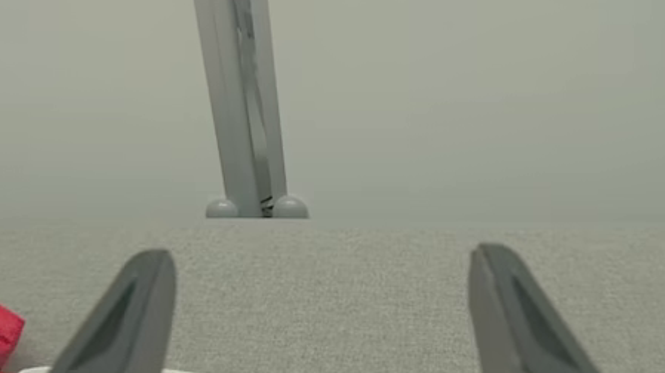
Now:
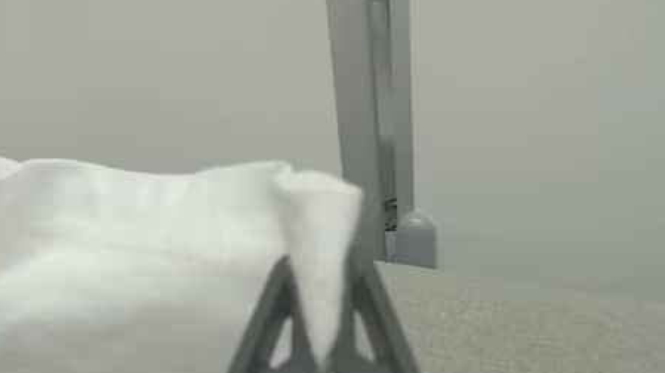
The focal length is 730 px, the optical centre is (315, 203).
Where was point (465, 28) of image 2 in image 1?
[317, 33]
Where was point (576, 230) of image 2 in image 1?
[422, 196]
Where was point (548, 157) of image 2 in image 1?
[394, 136]
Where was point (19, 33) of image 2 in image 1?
out of view
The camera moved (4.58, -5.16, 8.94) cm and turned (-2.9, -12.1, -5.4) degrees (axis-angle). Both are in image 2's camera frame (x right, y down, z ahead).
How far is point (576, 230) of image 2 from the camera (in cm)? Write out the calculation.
Same point in image 1: (422, 196)
Lens distortion: small
Without the rotation = (422, 196) rotated by (2.9, 12.1, 5.4) degrees = (589, 176)
Shift in y = 176 - 230 = -54 px
Pixels from centre = 176 - 203 = -27 px
Depth = (focal length * move down - pixels from centre * move ahead) / shift = (730 * (-5.16) - (-27) * 8.94) / (-54) = (-3766.8 - (-241.38)) / (-54) = -3525.42 / (-54) = 65.3 cm
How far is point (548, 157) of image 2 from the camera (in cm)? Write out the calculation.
Same point in image 1: (394, 136)
Lens distortion: small
Without the rotation = (394, 136) rotated by (2.9, 12.1, 5.4) degrees = (565, 110)
Shift in y = 110 - 157 = -47 px
Pixels from centre = 110 - 203 = -93 px
Depth = (focal length * move down - pixels from centre * move ahead) / shift = (730 * (-5.16) - (-93) * 8.94) / (-47) = (-3766.8 - (-831.42)) / (-47) = -2935.38 / (-47) = 62.5 cm
